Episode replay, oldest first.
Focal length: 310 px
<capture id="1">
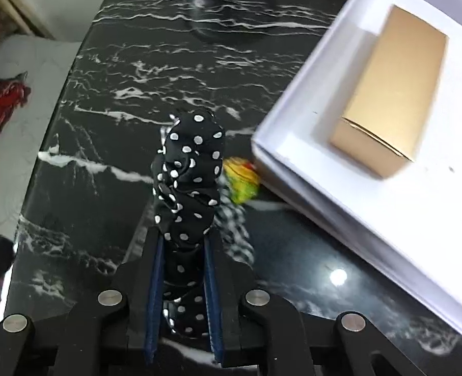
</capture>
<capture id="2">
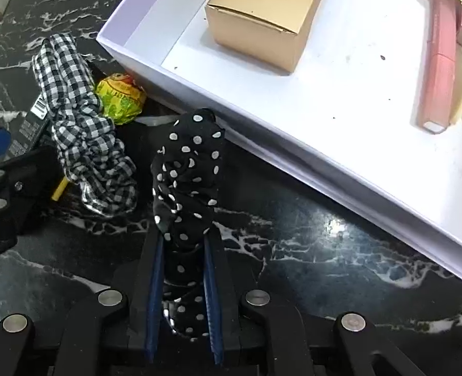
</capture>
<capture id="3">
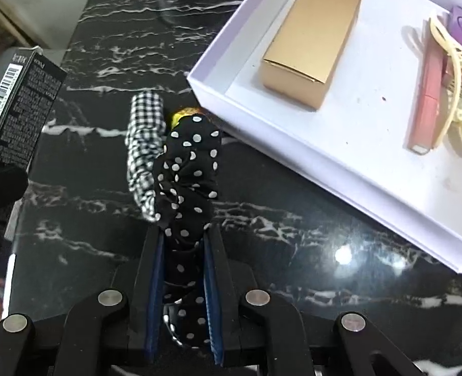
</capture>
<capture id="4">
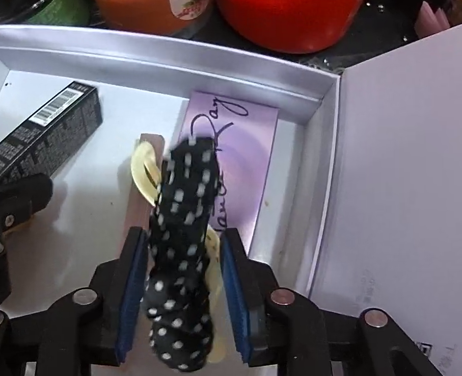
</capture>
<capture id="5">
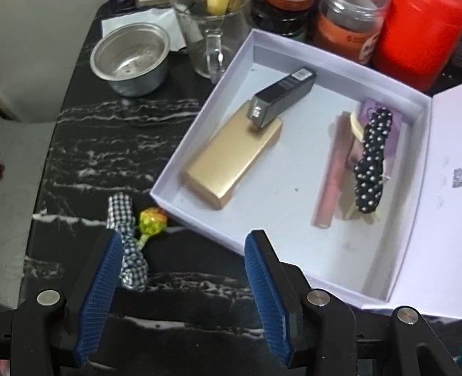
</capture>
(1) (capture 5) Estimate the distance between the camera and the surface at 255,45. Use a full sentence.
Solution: As far as I can tell, the surface at 255,45 is 34.3 centimeters from the camera.
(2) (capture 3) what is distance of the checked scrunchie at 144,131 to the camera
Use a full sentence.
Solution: The camera's distance to the checked scrunchie at 144,131 comes out to 20.5 centimeters.
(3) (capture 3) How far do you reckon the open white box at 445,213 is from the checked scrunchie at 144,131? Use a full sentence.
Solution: Between the open white box at 445,213 and the checked scrunchie at 144,131, the distance is 22.0 centimeters.
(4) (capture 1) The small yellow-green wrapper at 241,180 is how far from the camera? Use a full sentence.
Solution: From the lens, the small yellow-green wrapper at 241,180 is about 16.3 centimeters away.
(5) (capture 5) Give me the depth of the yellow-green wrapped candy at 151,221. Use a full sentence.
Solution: Measured from the camera, the yellow-green wrapped candy at 151,221 is 28.5 centimeters away.
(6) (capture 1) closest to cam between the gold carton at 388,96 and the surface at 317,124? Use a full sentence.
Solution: Comparing the gold carton at 388,96 and the surface at 317,124, the smaller distance from the camera belongs to the gold carton at 388,96.
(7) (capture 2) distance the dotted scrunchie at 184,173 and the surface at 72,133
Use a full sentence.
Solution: As the crow flies, the dotted scrunchie at 184,173 to the surface at 72,133 is 5.4 centimeters.
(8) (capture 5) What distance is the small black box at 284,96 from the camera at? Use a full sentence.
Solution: The depth of the small black box at 284,96 is 28.6 centimeters.
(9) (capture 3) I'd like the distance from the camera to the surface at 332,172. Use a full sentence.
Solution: Along the camera's viewing axis, the surface at 332,172 is 16.7 centimeters out.
